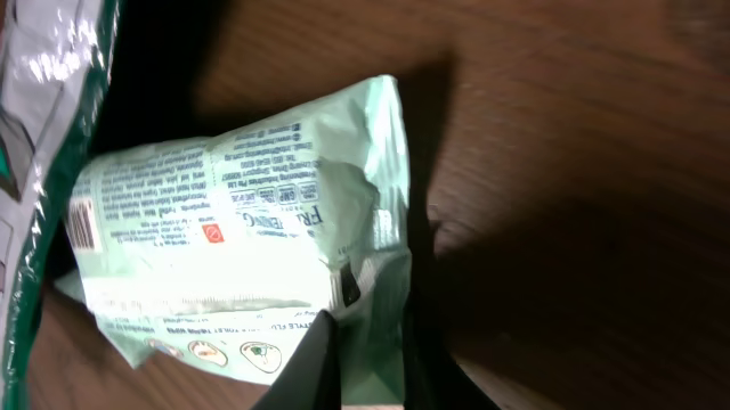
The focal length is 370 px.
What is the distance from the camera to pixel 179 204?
3.65 inches

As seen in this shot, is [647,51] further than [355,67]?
No

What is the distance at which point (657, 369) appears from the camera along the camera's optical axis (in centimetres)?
7.5

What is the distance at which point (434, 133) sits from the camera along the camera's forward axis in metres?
0.09

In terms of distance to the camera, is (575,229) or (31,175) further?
(31,175)

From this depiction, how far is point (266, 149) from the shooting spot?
8.4 centimetres

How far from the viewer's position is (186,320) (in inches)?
3.98

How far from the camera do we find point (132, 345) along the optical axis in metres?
0.12

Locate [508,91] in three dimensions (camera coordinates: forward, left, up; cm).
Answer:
(8.3, -3.3, 2.5)

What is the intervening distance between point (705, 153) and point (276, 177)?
3.32 inches

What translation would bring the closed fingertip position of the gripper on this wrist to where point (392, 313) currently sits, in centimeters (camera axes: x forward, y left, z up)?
(-0.5, -0.8, 0.8)

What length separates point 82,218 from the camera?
107mm

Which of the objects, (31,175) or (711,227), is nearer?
(711,227)

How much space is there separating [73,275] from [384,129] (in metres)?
0.12

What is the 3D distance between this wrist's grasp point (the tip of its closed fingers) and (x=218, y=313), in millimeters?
38

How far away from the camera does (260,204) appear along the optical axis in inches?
3.33

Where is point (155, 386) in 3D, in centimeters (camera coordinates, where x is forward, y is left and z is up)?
(15.6, 8.7, -7.8)

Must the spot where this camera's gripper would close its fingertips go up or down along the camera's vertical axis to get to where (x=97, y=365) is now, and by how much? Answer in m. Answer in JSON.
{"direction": "down", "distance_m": 0.043}

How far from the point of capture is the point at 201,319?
99 millimetres

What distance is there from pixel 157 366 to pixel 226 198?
10.9 cm

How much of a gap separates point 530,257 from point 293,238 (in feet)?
0.18

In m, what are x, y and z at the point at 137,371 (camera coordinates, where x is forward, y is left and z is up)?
(0.161, 0.098, -0.074)

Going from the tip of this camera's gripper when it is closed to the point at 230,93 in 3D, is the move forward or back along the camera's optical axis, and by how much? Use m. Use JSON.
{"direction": "forward", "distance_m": 0.025}
